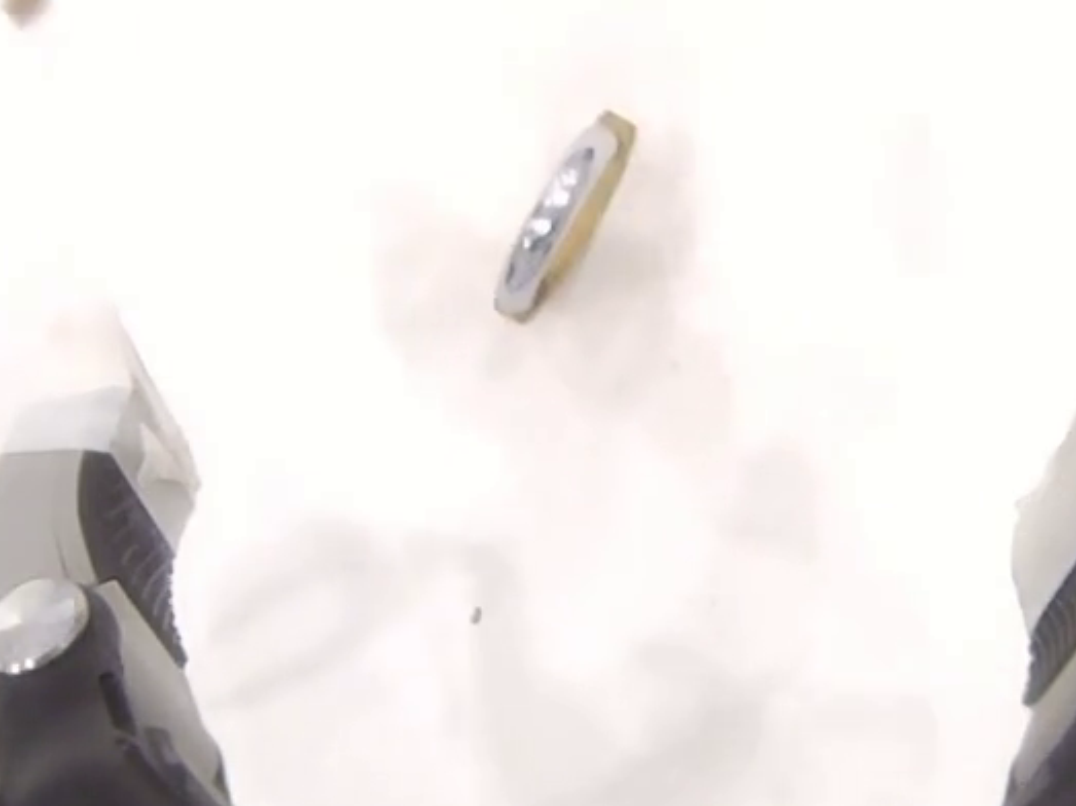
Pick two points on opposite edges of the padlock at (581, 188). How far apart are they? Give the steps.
True size ≈ 5.2 cm
Edges: (510, 317), (621, 117)
Size in pixels = √((621 − 510)² + (317 − 117)²) = 229 px
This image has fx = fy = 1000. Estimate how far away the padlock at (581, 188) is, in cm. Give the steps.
Distance = focal length × true size / size in pixels = 1000 × 5.2 / 229 = 22.7 cm
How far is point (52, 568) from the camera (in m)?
0.087
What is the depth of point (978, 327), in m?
0.232
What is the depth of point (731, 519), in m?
0.236
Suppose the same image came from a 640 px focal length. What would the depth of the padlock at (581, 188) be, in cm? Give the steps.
Distance = focal length × true size / size in pixels = 640 × 5.2 / 229 = 14.5 cm
